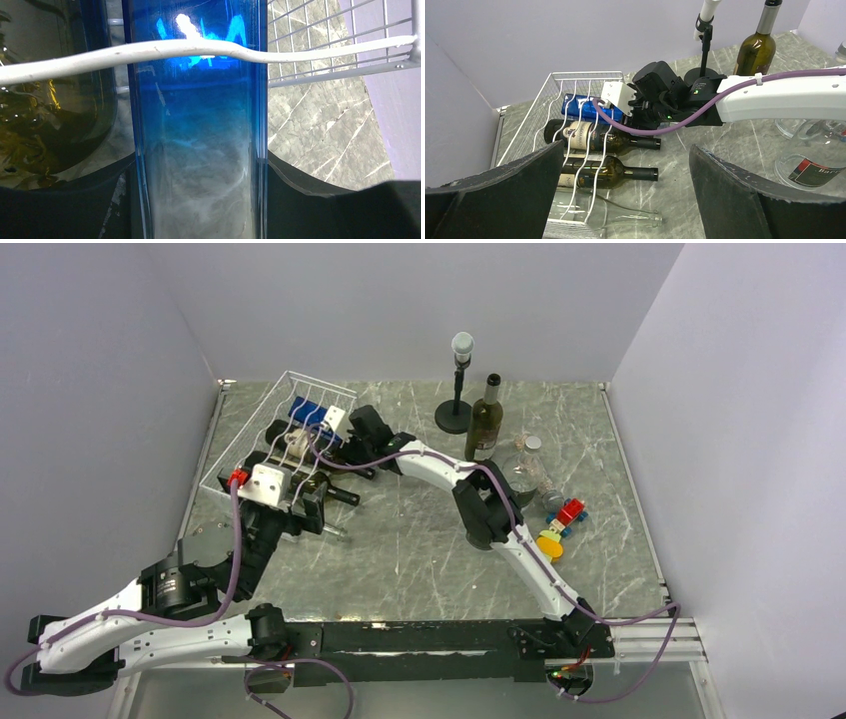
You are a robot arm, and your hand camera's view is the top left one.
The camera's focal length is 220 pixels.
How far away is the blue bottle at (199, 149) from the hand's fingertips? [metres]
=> 0.057 metres
